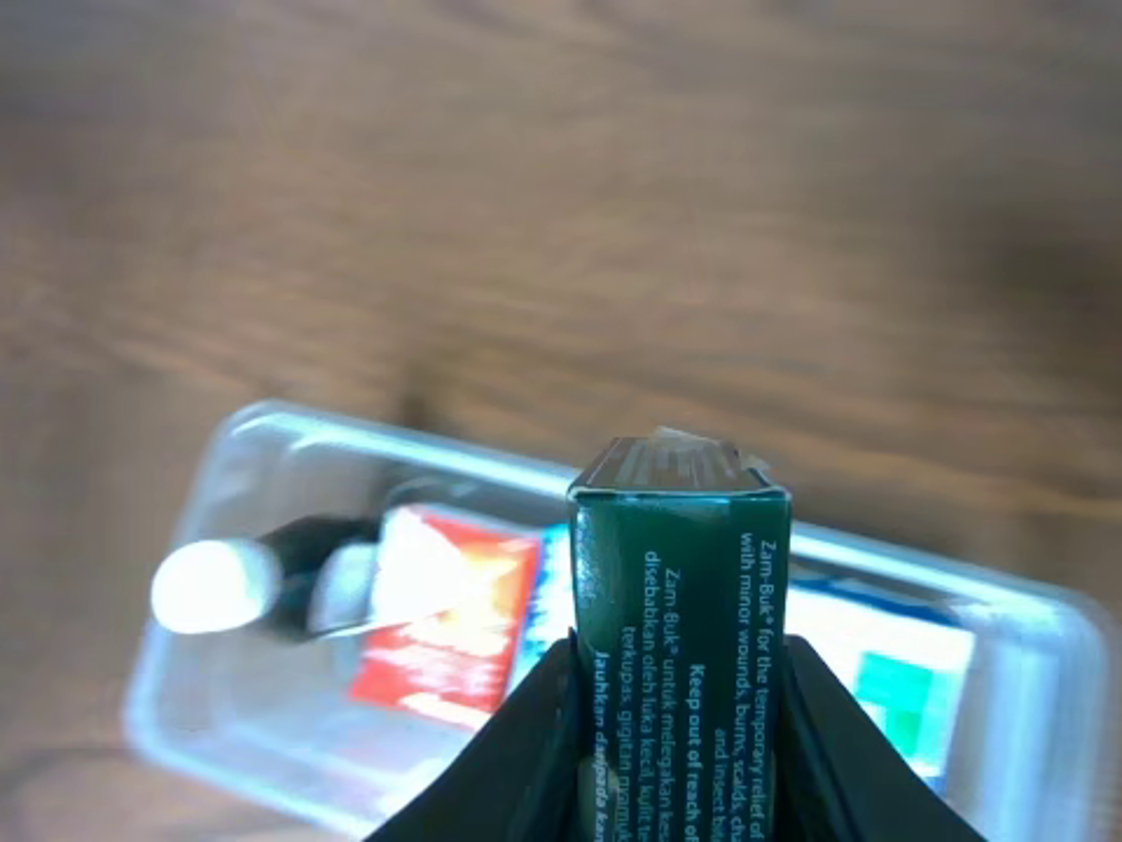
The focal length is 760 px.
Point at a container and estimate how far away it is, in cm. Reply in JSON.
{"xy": [246, 716], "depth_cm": 36.8}
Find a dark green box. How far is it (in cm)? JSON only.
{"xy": [714, 623], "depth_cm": 7.4}
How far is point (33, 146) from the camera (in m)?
0.449
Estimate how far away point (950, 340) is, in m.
0.349
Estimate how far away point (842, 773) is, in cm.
6.2
